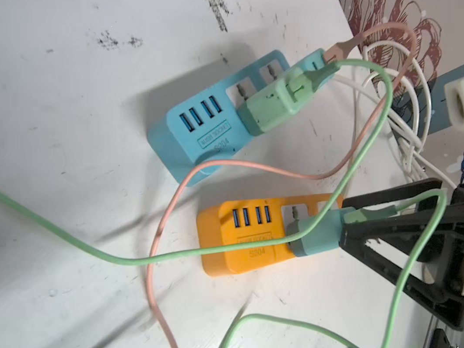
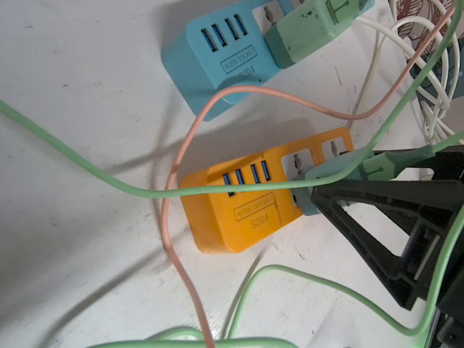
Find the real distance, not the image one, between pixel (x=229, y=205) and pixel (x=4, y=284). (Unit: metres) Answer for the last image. 0.102 m
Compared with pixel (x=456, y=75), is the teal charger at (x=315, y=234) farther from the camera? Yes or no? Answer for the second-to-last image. No
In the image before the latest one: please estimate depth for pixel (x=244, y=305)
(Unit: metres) 0.232 m
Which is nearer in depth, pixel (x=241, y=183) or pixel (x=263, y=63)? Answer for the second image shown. Pixel (x=241, y=183)
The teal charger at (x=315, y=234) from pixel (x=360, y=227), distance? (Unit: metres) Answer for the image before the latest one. 0.039 m
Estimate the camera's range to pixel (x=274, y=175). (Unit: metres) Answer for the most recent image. 0.189 m
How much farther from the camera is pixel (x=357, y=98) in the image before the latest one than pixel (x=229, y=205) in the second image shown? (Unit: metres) 0.269 m
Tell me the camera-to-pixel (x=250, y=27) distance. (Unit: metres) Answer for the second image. 0.203 m
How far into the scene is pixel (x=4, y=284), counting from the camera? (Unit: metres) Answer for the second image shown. 0.133 m
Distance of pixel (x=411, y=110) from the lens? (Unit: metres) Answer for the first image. 0.527 m
